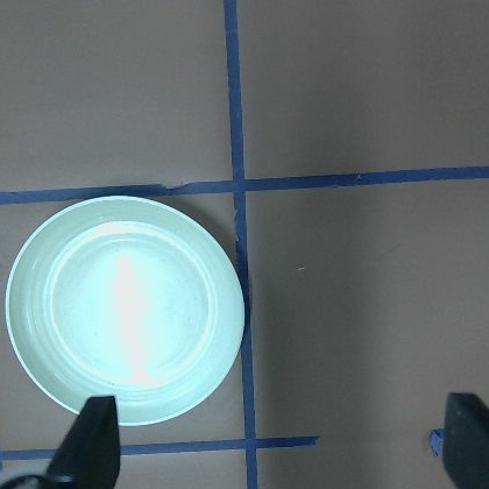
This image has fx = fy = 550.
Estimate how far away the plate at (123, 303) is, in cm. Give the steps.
True size ≈ 19.8 cm
Edges: (10, 279), (240, 339)
Size in pixels = √((240 − 10)² + (339 − 279)²) = 238 px
Depth = focal length × true size ÷ size in pixels = 550 × 19.8 ÷ 238 = 45.8 cm
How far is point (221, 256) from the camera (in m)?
0.448
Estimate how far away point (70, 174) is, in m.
0.452
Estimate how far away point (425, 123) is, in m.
0.445
